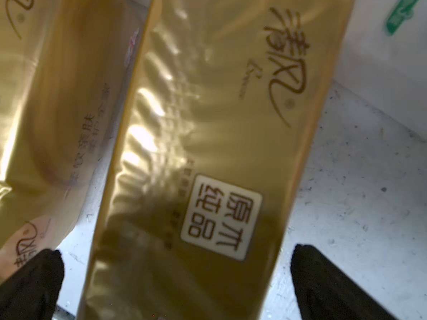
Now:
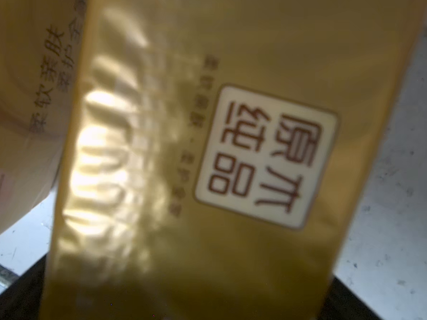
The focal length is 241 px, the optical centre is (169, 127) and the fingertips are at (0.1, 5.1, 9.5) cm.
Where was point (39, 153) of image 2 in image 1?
[72, 199]
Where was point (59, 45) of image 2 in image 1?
[91, 124]
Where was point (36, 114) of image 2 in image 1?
[73, 173]
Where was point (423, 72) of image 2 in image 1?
[367, 132]
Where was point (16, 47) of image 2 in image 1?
[66, 133]
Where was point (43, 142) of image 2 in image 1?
[75, 190]
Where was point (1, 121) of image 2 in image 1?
[53, 183]
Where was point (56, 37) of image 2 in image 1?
[89, 120]
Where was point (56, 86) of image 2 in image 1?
[87, 151]
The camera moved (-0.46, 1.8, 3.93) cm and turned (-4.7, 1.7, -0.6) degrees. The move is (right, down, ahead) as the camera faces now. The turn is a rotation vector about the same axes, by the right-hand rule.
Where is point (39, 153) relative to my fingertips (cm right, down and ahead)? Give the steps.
In image 1: (72, 199)
Lens distortion: small
Corrected for the turn = (72, 199) rotated by (4.7, -1.7, 0.6) degrees = (65, 178)
Shift in x = 65 − 39 = 26 px
Pixels from centre = 65 − 169 = -104 px
Depth = (focal length × move right − pixels from centre × move ahead) ÷ shift = (241 × (-0.46) − (-104) × 3.93) ÷ 26 = (-110.86 − (-408.72)) ÷ 26 = 297.86 ÷ 26 = 11.5 cm
Right of the camera = (x − centre x) × depth ÷ focal length = (39 − 169) × 11.5 ÷ 241 = -6.2 cm
Down from the camera = (y − centre y) × depth ÷ focal length = (153 − 127) × 11.5 ÷ 241 = 1.2 cm
Offset = (right, down, depth) − fingertips = (-6.2, 1.2, 11.5) − (0.1, 5.1, 9.5) = (-6.3, -3.9, 2.0) cm
Between the fingers? no
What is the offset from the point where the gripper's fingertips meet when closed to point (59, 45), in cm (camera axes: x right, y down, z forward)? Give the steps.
In image 1: (91, 124)
Lens distortion: small
Corrected for the turn = (91, 124) rotated by (4.7, -1.7, 0.6) degrees = (83, 103)
Shift in y = 103 − 45 = 58 px
Pixels from centre = 103 − 127 = -24 px
Depth = (focal length × move down − pixels from centre × move ahead) ÷ shift = (241 × 1.8 − (-24) × 3.93) ÷ 58 = (433.8 − (-94.32)) ÷ 58 = 528.12 ÷ 58 = 9.1 cm
Right of the camera ≈ -4.1 cm
Down from the camera ≈ -2.9 cm
Offset = (right, down, depth) − fingertips = (-4.1, -2.9, 9.1) − (0.1, 5.1, 9.5) = (-4.2, -8.0, -0.4) cm
Between the fingers? no
